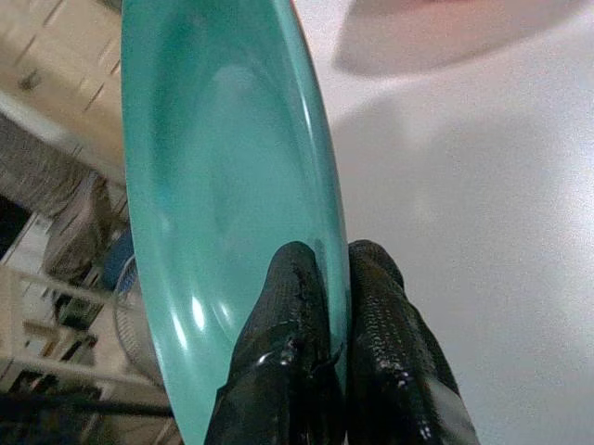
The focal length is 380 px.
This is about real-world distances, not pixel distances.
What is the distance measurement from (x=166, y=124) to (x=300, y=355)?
15.3 cm

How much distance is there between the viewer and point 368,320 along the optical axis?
6.5 cm

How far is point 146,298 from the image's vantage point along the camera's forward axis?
8.43 inches

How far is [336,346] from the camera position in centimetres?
6.8

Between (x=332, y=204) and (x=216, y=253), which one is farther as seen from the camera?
(x=216, y=253)

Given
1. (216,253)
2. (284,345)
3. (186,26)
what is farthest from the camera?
(216,253)

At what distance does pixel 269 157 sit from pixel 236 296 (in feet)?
0.251

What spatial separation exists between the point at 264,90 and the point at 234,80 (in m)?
0.020

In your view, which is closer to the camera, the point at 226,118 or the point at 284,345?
the point at 284,345

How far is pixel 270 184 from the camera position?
0.411ft

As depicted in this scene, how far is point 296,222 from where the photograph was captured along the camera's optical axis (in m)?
0.116

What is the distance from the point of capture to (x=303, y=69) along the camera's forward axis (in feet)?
0.208

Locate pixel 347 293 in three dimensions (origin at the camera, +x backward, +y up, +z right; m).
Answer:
(-0.067, -0.013, 0.009)

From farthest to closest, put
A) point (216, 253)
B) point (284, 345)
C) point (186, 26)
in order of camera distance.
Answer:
point (216, 253)
point (186, 26)
point (284, 345)

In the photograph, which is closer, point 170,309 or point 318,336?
point 318,336

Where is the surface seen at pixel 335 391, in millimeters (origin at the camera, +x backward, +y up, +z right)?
(-66, -30, 7)

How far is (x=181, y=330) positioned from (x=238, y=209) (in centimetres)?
9.0

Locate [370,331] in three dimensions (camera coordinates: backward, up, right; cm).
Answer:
(-6.3, -1.9, 1.2)

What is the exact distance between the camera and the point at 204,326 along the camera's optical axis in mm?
195

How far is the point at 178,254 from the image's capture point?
207mm

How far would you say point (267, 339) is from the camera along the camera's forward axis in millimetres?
63

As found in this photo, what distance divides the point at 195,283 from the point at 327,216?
15.2cm

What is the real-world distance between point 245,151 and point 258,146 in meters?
0.010
